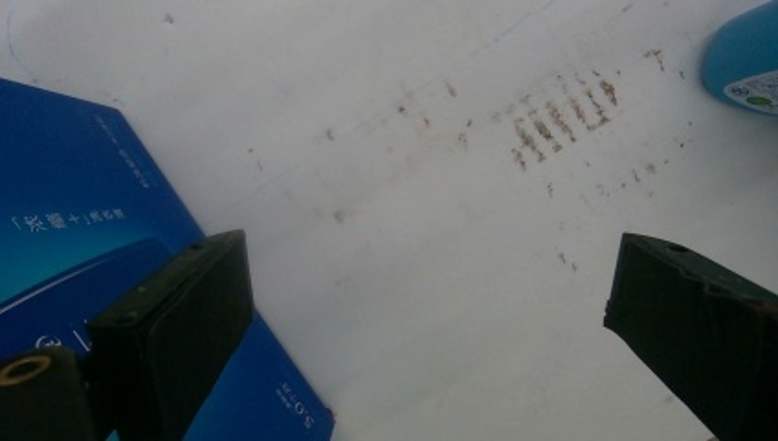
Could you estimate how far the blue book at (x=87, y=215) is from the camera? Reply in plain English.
About 6.8 inches from the camera.
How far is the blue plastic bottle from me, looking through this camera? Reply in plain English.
Looks like 8.2 inches.
